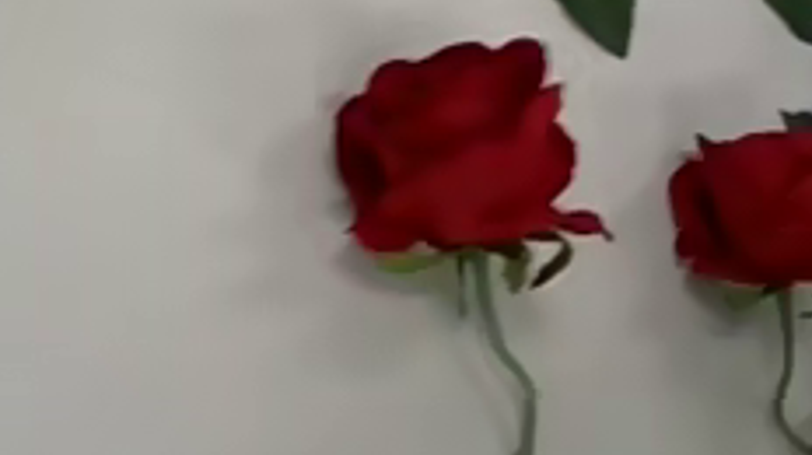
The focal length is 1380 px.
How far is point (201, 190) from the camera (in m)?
0.425
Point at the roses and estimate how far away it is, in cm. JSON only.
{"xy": [460, 152], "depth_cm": 42.6}
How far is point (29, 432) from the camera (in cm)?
36.4
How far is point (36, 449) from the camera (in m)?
0.364
